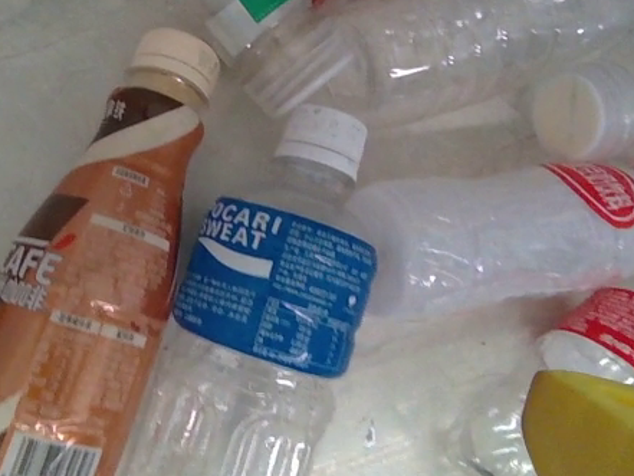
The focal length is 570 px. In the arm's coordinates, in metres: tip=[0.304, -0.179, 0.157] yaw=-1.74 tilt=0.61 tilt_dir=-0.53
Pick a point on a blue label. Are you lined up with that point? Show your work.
Blue label: at (275, 288)
Where the gripper would land if lowered straight down: (171, 331)
Offset right in the picture ≈ 0.029 m
Offset up in the picture ≈ 0.014 m
Picture right, in the arm's axes = (cos(yaw), sin(yaw)) = (cos(-1.74), sin(-1.74)) = (-0.168, -0.986)
Picture up, in the arm's axes = (-sin(yaw), cos(yaw)) = (0.986, -0.168)
Move = offset right × picture right + offset up × picture up = 0.029 × (-0.168, -0.986) + 0.014 × (0.986, -0.168) = (0.009, -0.031) m
New position = tip + move = (0.304, -0.179) + (0.009, -0.031) = (0.313, -0.210) m
Distance to move = √(0.009² + (-0.031)²) = 0.032 m
Lined up (within 0.02 m)? 0.032 ≥ 0.02, so no
